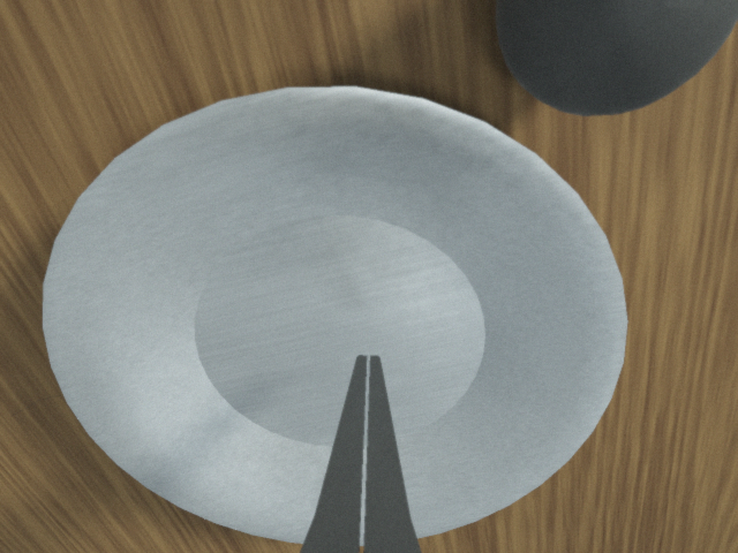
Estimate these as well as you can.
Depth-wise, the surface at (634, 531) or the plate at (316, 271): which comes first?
plate at (316, 271)
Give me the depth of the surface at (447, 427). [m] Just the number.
0.173
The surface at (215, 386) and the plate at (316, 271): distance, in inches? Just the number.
2.3
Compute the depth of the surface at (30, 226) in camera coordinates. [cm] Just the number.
14.0
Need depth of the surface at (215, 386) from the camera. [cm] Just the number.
16.6
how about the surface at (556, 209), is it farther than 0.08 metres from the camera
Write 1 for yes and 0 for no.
1
